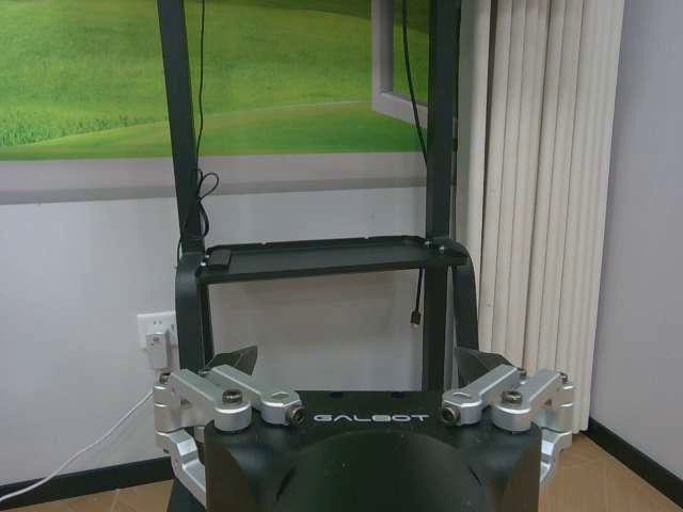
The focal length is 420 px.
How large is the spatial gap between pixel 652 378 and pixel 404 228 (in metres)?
0.677

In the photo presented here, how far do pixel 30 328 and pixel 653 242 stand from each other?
139.1 centimetres

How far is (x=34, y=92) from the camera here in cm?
80.6

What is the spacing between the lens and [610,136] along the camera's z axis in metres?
0.969

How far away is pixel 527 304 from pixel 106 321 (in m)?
0.988

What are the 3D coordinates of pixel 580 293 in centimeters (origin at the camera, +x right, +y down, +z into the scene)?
(61.1, 8.6, 103.7)

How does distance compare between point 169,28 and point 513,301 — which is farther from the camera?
point 513,301

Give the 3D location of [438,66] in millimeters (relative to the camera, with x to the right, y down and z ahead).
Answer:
(209, -394, 847)

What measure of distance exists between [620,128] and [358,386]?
0.910 metres

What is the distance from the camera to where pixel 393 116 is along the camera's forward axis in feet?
3.231

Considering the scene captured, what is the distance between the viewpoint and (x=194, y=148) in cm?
78.2

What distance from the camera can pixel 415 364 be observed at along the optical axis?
114.5 centimetres

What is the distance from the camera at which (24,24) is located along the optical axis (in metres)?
0.780

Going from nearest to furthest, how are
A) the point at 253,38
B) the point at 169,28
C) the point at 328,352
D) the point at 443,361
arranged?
the point at 169,28 < the point at 253,38 < the point at 443,361 < the point at 328,352

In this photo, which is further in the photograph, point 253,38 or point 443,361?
point 443,361

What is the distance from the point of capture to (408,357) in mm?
1133

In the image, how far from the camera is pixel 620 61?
96.8 centimetres

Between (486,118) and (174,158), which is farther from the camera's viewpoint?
(486,118)

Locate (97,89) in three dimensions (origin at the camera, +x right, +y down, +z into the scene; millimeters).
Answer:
(-476, -342, 829)

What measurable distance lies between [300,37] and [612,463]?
1.281 metres

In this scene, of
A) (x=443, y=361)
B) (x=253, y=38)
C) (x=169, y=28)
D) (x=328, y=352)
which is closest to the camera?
(x=169, y=28)

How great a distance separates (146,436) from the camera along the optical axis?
1001 millimetres

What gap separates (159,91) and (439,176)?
61.0 cm
